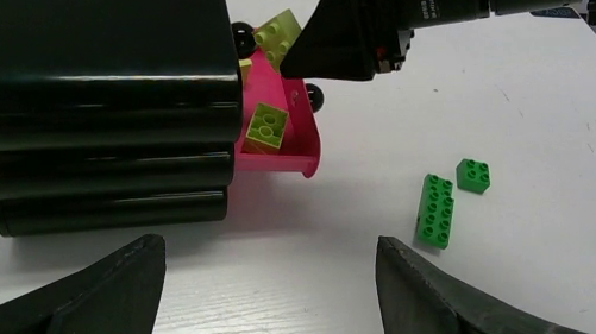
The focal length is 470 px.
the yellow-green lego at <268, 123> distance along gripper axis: 243 mm.
